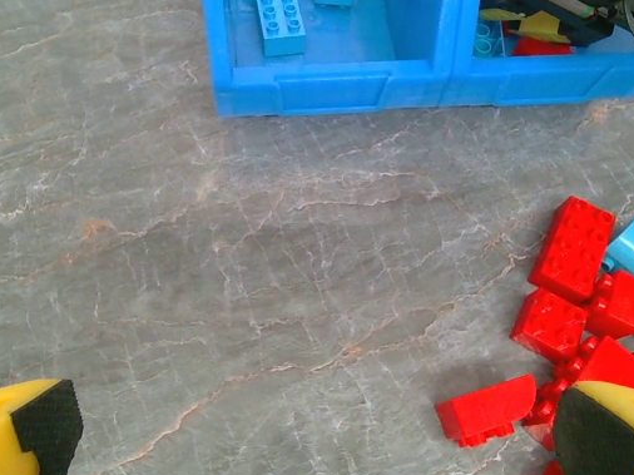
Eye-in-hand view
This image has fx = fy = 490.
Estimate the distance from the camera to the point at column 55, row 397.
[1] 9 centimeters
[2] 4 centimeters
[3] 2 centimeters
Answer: [1]
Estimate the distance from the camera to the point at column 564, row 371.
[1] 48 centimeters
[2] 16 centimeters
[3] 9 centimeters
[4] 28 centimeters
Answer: [4]
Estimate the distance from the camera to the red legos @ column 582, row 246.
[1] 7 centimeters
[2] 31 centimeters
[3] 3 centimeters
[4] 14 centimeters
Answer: [2]
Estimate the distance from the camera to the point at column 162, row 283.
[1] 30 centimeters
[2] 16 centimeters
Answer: [1]
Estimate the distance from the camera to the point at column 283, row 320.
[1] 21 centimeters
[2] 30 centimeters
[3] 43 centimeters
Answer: [2]
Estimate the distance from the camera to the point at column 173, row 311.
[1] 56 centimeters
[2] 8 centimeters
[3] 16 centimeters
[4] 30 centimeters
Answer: [4]
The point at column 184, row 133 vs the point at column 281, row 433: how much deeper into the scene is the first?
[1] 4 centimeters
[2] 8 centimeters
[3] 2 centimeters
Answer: [2]
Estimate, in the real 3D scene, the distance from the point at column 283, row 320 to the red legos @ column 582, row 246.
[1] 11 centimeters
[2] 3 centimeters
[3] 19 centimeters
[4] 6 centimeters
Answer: [3]
